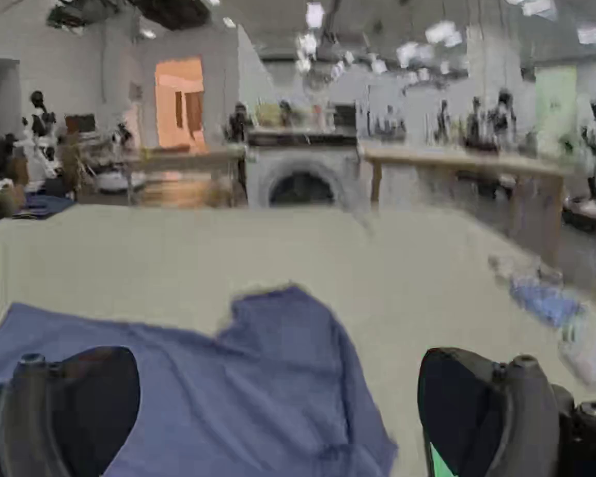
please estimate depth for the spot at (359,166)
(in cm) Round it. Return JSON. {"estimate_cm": 147}
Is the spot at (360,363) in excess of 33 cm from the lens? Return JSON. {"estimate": true}
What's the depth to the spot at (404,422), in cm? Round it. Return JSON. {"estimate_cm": 33}
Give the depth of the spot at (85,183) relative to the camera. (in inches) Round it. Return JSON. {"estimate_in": 148}
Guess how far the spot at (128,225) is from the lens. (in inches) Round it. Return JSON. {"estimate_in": 38}
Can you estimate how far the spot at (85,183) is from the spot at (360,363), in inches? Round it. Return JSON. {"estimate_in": 192}
